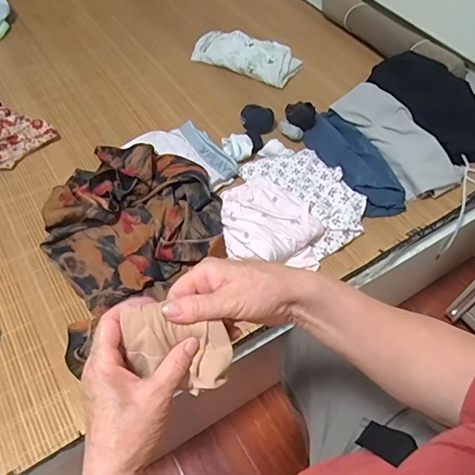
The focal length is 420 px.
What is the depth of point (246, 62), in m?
1.153
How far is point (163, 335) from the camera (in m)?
0.333
